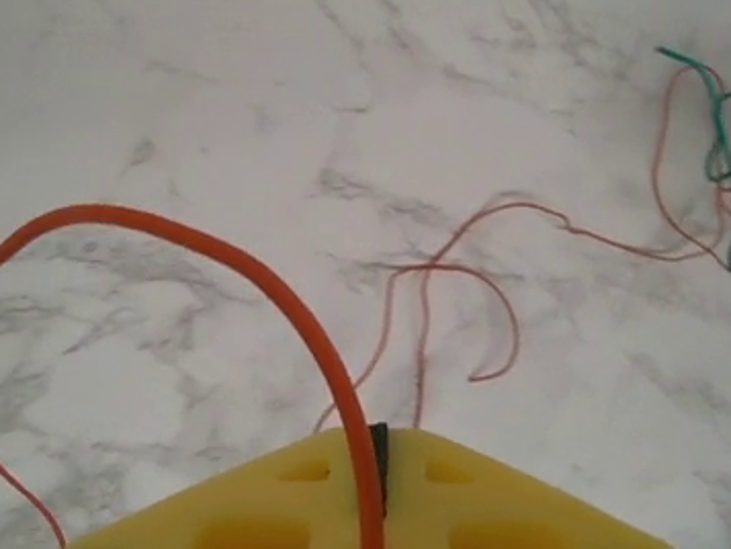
**Question:** what is distance of the spot at column 224, row 527 to the camera
[A] 7.3 cm
[B] 2.5 cm
[C] 4.3 cm
**Answer:** [A] 7.3 cm

**Question:** what is distance of the spot at column 205, row 271 to the camera
[A] 89.6 cm
[B] 33.3 cm
[C] 54.6 cm
**Answer:** [B] 33.3 cm

**Question:** what is distance of the spot at column 451, row 146 to the camera
[A] 63.1 cm
[B] 40.5 cm
**Answer:** [B] 40.5 cm

**Question:** what is distance of the spot at column 539, row 296 to the camera
[A] 42.3 cm
[B] 28.6 cm
[C] 92.6 cm
[D] 62.6 cm
**Answer:** [A] 42.3 cm

**Question:** what is distance of the spot at column 263, row 66 to the camera
[A] 35.6 cm
[B] 77.8 cm
**Answer:** [A] 35.6 cm

**Question:** what is distance of the spot at column 299, row 511 to the camera
[A] 13.0 cm
[B] 4.2 cm
[C] 7.4 cm
[D] 2.4 cm
**Answer:** [C] 7.4 cm

**Question:** From this vantage point, how far off is the spot at column 236, row 521?
[A] 7.3 cm
[B] 4.0 cm
[C] 1.2 cm
[D] 2.2 cm
**Answer:** [A] 7.3 cm

